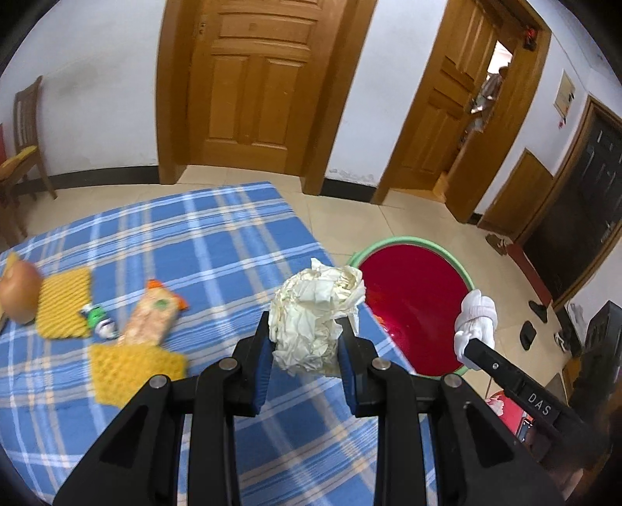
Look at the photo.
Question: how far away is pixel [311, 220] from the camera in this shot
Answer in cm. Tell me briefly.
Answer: The depth is 125.2 cm.

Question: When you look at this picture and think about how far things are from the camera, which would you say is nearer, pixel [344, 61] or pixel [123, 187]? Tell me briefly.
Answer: Pixel [344, 61], it seems.

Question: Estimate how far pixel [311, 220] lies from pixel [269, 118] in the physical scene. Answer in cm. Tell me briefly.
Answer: Roughly 67.4 cm.

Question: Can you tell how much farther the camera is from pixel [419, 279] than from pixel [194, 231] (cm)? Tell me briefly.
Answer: Looks like 14.0 cm.

